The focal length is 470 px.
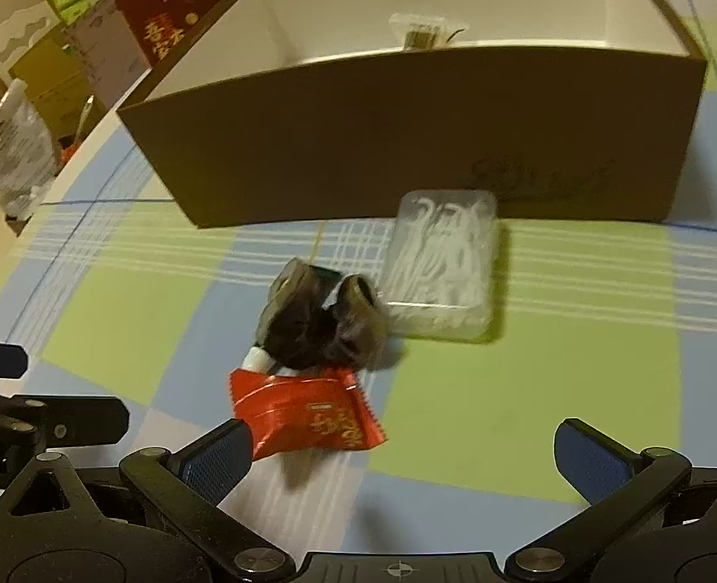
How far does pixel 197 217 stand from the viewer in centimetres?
34.2

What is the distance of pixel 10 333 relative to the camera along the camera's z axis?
1.176ft

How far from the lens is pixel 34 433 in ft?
0.351

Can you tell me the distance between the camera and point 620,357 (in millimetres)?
210

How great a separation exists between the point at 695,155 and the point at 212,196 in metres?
0.344

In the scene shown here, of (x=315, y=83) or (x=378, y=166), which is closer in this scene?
(x=315, y=83)

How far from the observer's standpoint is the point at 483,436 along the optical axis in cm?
20.9

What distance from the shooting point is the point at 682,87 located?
17.1cm

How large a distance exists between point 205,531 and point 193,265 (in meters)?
0.289

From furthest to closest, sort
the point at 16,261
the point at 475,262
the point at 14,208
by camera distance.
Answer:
the point at 14,208 > the point at 16,261 > the point at 475,262

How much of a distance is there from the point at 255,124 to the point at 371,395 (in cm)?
16.2

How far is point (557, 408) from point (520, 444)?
0.082 feet

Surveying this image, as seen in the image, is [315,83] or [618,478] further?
[315,83]

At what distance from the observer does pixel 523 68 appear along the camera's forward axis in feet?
0.629

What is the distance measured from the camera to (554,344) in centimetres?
22.5

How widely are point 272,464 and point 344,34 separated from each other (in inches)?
15.84

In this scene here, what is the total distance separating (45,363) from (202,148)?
0.214 m

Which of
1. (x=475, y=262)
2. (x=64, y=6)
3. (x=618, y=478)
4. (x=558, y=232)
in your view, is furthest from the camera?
(x=64, y=6)

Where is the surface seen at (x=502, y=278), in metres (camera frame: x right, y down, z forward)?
(0.079, -0.008, 0.256)

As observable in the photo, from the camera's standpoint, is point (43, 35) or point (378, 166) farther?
point (43, 35)

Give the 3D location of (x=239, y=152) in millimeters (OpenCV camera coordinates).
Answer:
(-74, -84, 278)

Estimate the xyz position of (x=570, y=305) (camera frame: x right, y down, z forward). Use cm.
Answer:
(11.1, 0.7, 23.5)

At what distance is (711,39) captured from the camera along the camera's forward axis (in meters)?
0.344
